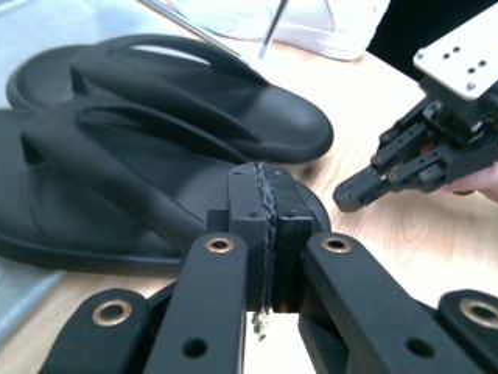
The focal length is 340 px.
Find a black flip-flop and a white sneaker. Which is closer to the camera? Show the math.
Black flip-flop: at (260, 125), depth ≈ 29.7 cm
White sneaker: at (324, 27), depth ≈ 42.0 cm
Comparison: 29.7 < 42.0
Closer: black flip-flop
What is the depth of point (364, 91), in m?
0.439
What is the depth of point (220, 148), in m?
0.266
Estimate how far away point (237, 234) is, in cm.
8.3
